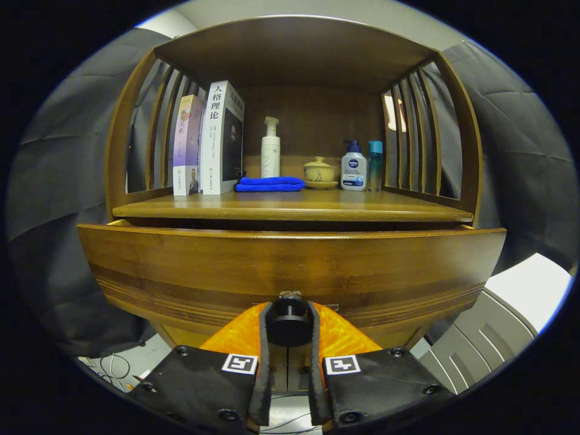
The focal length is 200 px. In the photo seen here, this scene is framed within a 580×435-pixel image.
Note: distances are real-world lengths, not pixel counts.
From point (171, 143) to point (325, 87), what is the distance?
0.467 m

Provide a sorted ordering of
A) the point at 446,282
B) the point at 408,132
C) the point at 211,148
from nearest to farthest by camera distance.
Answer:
the point at 446,282
the point at 211,148
the point at 408,132

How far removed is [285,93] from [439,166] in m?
0.471

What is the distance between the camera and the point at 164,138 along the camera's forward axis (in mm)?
321

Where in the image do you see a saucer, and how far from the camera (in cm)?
(321, 186), 43.0 cm

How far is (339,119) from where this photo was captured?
496 millimetres

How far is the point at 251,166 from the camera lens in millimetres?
532

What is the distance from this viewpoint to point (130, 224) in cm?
21.9

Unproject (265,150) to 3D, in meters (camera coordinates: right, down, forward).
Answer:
(-0.057, -0.177, 0.431)

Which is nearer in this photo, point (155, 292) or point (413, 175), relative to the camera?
point (155, 292)

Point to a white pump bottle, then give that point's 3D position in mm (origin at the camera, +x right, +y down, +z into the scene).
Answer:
(270, 150), at (-45, -177, 428)

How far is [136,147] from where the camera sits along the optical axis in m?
0.543

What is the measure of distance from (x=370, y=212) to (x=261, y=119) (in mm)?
473

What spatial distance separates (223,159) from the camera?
1.128 ft

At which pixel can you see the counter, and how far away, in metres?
(291, 208), 0.205 metres

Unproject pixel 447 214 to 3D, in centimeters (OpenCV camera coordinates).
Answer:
(20.9, -0.7, 20.2)

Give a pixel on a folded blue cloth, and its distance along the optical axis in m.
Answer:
(269, 183), 0.385 m

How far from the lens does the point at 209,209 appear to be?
207 mm

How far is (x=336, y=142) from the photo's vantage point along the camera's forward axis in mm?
515

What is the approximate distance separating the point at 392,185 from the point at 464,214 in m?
0.302

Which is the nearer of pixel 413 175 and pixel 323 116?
pixel 413 175

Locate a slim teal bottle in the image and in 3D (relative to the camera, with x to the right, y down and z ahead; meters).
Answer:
[374,158], at (0.196, -0.161, 0.417)

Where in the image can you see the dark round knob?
(288,320)
